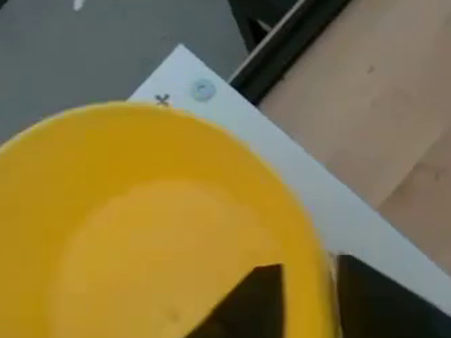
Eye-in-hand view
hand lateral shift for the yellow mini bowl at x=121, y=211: 2.3 inches left
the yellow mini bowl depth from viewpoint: 6.0 inches
